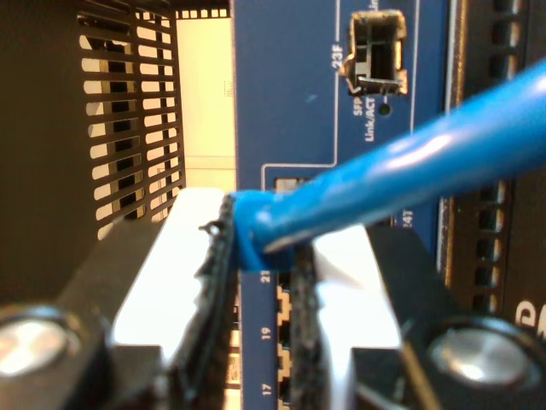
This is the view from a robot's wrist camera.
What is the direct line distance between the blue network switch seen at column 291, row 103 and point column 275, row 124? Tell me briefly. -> About 0.006 metres.
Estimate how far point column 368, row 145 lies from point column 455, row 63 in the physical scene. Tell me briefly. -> Roughly 0.023 metres.
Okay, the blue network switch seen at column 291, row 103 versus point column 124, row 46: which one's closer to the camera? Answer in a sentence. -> It's the blue network switch seen at column 291, row 103.
